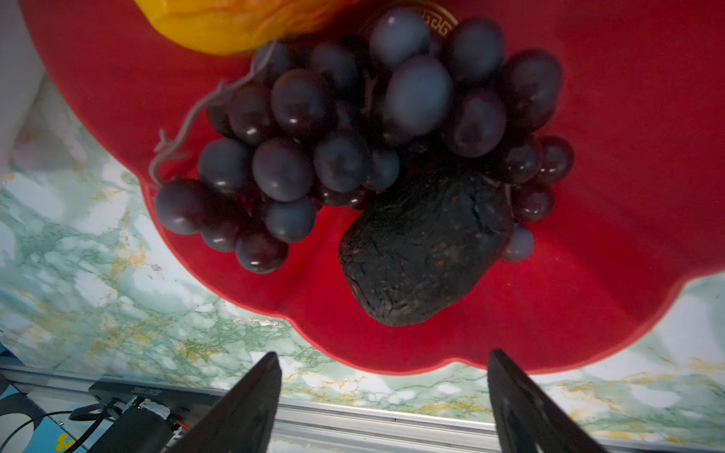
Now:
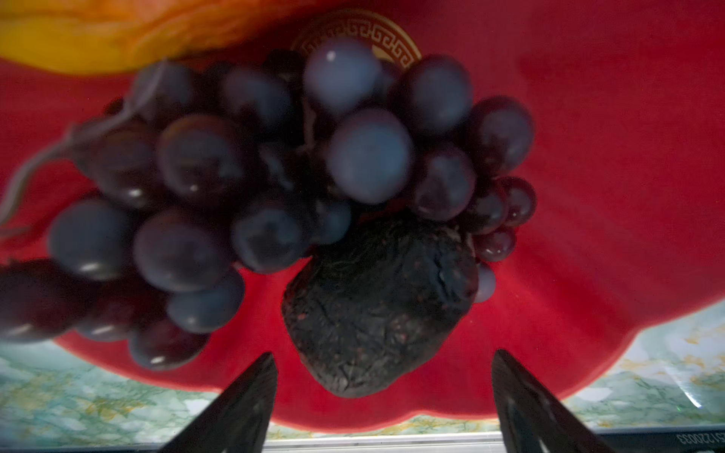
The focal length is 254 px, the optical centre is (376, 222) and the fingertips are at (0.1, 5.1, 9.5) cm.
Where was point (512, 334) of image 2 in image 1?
[550, 295]
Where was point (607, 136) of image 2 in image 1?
[650, 92]
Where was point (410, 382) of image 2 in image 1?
[448, 329]
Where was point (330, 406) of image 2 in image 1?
[374, 348]
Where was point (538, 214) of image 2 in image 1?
[579, 178]
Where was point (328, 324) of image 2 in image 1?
[377, 255]
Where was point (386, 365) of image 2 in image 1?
[426, 288]
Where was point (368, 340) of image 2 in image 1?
[411, 266]
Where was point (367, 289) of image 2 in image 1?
[411, 224]
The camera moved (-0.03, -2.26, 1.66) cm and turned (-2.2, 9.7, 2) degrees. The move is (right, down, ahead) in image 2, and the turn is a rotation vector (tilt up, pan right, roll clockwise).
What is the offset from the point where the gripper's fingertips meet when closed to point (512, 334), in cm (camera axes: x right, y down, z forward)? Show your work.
Match in image 1: (550, 295)
Lens distortion: small
Without the rotation = (550, 295) rotated by (2.2, -9.7, -2) degrees = (494, 274)
Parallax in y = 274 - 334 = -60 px
Pixels from centre = 274 - 222 = 52 px
Depth = (focal length * move down - pixels from centre * move ahead) / parallax = (254 * (-2.26) - 52 * 1.66) / (-60) = (-574.04 - 86.32) / (-60) = -660.36 / (-60) = 11.0 cm
Right of the camera ≈ 5.9 cm
Down from the camera ≈ 4.6 cm
From the fingertips = (right, down, depth) - fingertips = (5.9, 4.6, 11.0) - (0.1, 5.1, 9.5) = (5.8, -0.5, 1.5) cm
Between the fingers? no
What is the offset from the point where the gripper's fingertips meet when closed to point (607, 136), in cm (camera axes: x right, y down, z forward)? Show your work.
Match in image 1: (650, 92)
Lens distortion: small
Without the rotation = (650, 92) rotated by (2.2, -9.7, -2) degrees = (571, 92)
Parallax in y = 92 - 136 = -44 px
Pixels from centre = 92 - 222 = -130 px
Depth = (focal length * move down - pixels from centre * move ahead) / parallax = (254 * (-2.26) - (-130) * 1.66) / (-44) = (-574.04 - (-215.8)) / (-44) = -358.24 / (-44) = 8.1 cm
Right of the camera ≈ 7.4 cm
Down from the camera ≈ -2.6 cm
From the fingertips = (right, down, depth) - fingertips = (7.4, -2.6, 8.1) - (0.1, 5.1, 9.5) = (7.3, -7.7, -1.4) cm
Between the fingers? no
